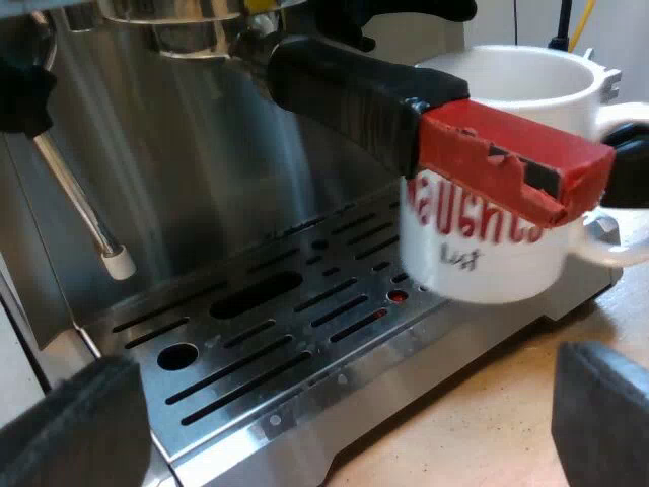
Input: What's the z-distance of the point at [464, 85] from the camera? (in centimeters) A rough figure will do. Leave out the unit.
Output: 17
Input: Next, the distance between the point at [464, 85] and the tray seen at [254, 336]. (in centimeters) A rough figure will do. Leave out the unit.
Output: 17
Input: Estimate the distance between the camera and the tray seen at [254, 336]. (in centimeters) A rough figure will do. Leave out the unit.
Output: 30
